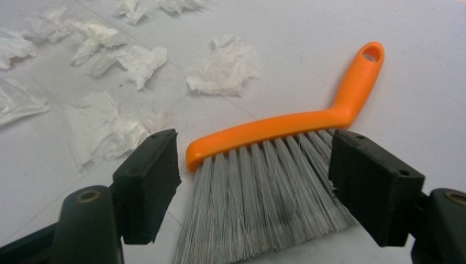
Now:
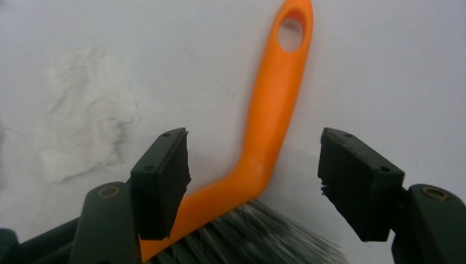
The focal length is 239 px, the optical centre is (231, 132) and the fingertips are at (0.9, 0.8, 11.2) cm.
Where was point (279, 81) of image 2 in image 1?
[364, 72]
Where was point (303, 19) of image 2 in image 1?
[379, 51]
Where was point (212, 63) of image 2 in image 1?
[314, 64]
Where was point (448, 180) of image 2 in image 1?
out of view
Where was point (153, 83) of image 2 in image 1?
[273, 64]
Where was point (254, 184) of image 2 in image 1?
[344, 117]
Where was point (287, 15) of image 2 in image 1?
[368, 49]
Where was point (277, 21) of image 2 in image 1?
[362, 50]
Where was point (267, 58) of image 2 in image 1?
[355, 62]
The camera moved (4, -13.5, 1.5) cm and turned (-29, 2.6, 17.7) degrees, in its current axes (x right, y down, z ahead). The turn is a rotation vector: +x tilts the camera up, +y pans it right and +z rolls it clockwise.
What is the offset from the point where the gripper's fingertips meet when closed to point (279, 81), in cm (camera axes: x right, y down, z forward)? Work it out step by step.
Same point in image 1: (364, 72)
Lens distortion: small
Without the rotation = (364, 72) rotated by (29, -2.6, -17.7) degrees = (342, -143)
Disparity in y = -143 - 81 = -224 px
Pixels from centre = -143 - 132 = -275 px
Depth = (focal length × move down - pixels from centre × move ahead) / disparity = (239 × (-13.5) - (-275) × 1.5) / (-224) = (-3226.5 - (-412.5)) / (-224) = -2814 / (-224) = 12.6 cm
Right of the camera = (x - centre x) × depth / focal length = (279 - 231) × 12.6 / 239 = 2.5 cm
Down from the camera = (y - centre y) × depth / focal length = (81 - 132) × 12.6 / 239 = -2.7 cm
From the fingertips = (right, down, depth) - fingertips = (2.5, -2.7, 12.6) - (0.9, 0.8, 11.2) = (1.6, -3.5, 1.4) cm
Between the fingers? no
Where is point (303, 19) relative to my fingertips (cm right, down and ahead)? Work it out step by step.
Same point in image 1: (379, 51)
Lens distortion: small
Without the rotation = (379, 51) rotated by (29, -2.6, -17.7) degrees = (361, -193)
Disparity in y = -193 - 19 = -212 px
Pixels from centre = -193 - 132 = -325 px
Depth = (focal length × move down - pixels from centre × move ahead) / disparity = (239 × (-13.5) - (-325) × 1.5) / (-212) = (-3226.5 - (-487.5)) / (-212) = -2739 / (-212) = 12.9 cm
Right of the camera = (x - centre x) × depth / focal length = (303 - 231) × 12.9 / 239 = 3.9 cm
Down from the camera = (y - centre y) × depth / focal length = (19 - 132) × 12.9 / 239 = -6.1 cm
From the fingertips = (right, down, depth) - fingertips = (3.9, -6.1, 12.9) - (0.9, 0.8, 11.2) = (3.0, -6.9, 1.7) cm
Between the fingers? no
